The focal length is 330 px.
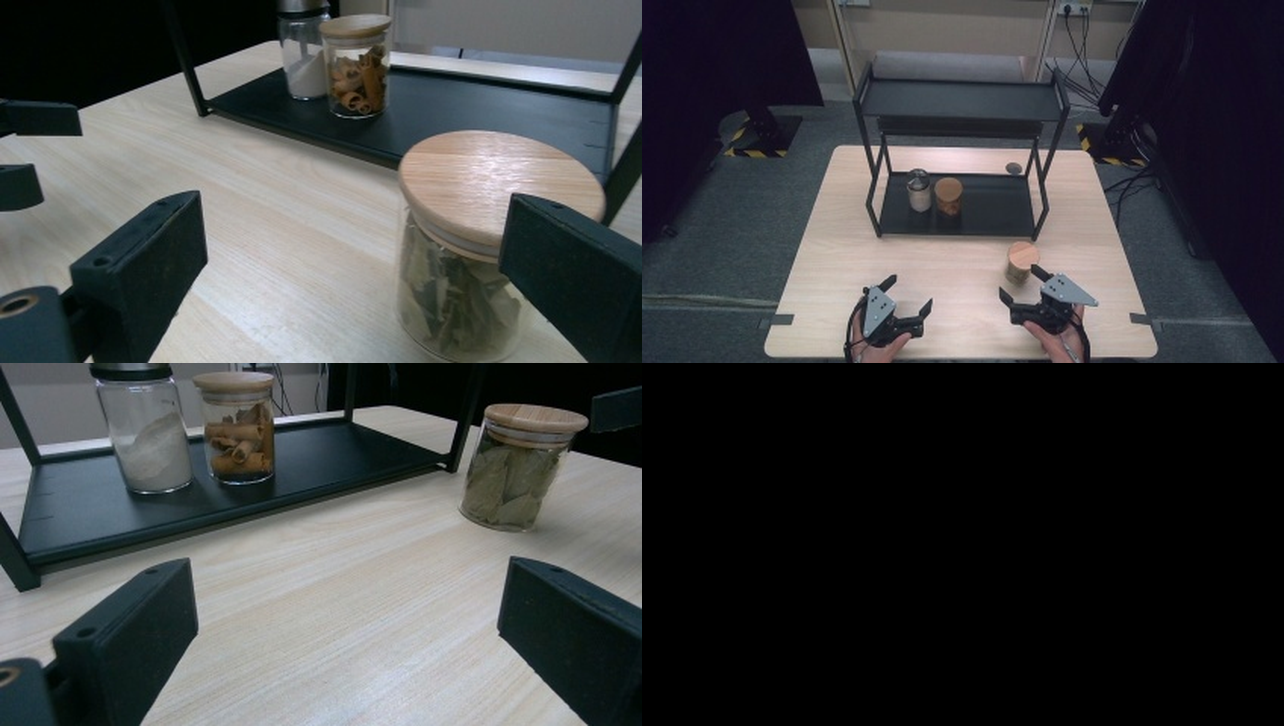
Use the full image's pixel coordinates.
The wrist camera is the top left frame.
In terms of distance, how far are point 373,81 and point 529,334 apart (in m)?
0.231

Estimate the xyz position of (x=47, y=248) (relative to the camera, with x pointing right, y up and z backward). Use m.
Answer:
(-0.194, -0.046, -0.232)

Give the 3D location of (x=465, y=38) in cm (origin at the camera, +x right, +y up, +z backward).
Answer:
(68.2, 68.3, -153.6)

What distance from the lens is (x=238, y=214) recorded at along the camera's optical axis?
0.800 feet

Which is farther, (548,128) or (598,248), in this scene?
(548,128)

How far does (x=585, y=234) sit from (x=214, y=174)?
267 mm

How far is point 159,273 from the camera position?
66mm

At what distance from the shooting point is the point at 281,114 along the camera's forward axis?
0.354 m

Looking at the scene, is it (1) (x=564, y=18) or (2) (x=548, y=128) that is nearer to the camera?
(2) (x=548, y=128)

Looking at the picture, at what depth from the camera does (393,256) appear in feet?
0.654

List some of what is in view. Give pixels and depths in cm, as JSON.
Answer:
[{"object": "jar", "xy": [485, 234], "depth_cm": 9.8}]

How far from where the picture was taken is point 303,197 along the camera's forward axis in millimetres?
253

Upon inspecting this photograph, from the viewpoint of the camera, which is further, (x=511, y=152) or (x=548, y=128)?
(x=548, y=128)

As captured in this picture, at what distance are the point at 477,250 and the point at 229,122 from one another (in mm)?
324

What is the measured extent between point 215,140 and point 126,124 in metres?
0.137

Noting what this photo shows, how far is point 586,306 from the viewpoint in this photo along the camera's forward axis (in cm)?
6.8

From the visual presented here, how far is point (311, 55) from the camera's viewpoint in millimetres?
344

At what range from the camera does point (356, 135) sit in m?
0.300
